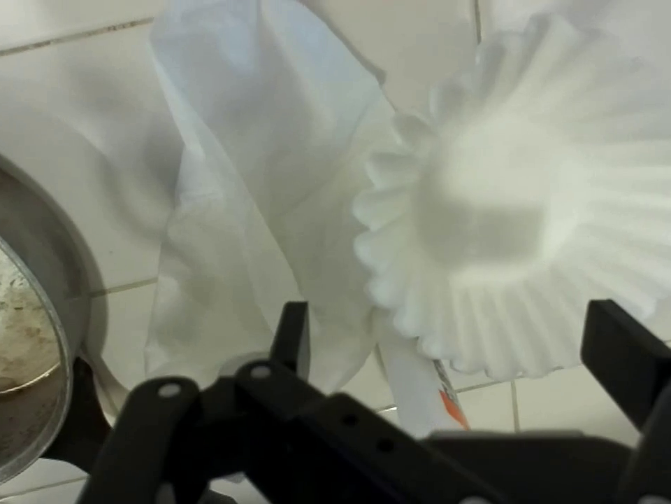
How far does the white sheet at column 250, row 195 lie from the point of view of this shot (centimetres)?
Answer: 24 cm
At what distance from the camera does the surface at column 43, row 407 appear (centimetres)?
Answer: 25 cm
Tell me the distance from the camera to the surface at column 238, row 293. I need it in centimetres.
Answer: 26 cm
